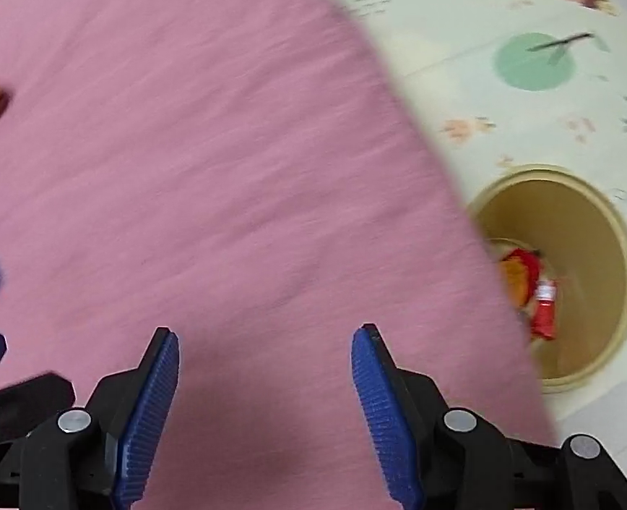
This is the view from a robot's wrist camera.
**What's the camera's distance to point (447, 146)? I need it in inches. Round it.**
33 in

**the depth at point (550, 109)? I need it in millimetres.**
825 mm

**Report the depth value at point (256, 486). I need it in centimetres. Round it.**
27 cm

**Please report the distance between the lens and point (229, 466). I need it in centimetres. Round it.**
28 cm

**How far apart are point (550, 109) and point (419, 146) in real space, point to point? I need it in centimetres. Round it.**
69 cm

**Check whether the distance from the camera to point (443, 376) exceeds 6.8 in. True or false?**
true

